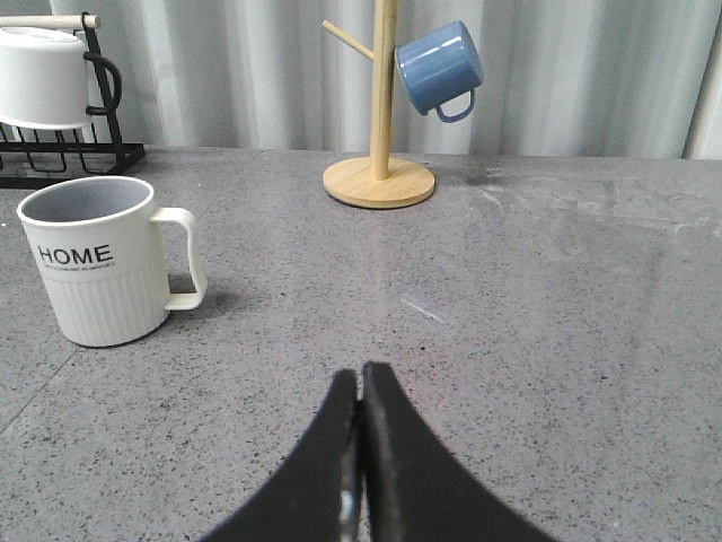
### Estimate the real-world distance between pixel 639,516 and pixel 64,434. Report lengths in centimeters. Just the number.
30.2

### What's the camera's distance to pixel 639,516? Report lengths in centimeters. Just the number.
26.6

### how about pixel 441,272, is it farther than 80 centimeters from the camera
no

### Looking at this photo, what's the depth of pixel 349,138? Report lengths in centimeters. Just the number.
76.1

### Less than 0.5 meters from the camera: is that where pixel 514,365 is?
yes

